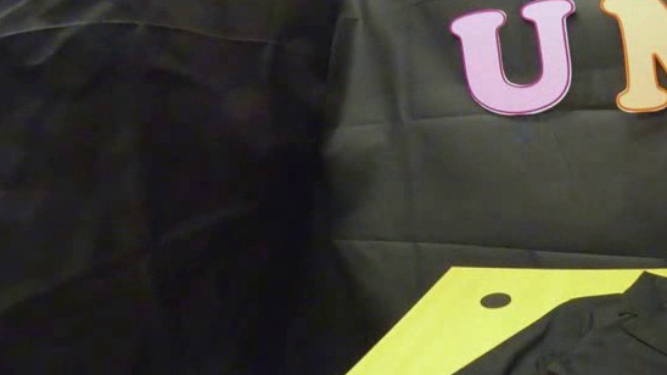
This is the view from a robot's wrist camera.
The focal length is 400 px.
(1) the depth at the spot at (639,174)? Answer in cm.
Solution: 57.2 cm.
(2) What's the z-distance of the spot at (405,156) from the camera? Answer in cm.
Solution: 96.1 cm.
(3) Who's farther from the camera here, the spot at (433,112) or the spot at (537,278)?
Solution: The spot at (433,112).
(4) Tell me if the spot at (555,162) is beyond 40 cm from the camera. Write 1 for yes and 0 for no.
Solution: 1
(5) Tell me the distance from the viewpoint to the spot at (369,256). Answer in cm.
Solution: 100.8 cm.
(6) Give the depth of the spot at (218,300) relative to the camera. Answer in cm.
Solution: 68.4 cm.
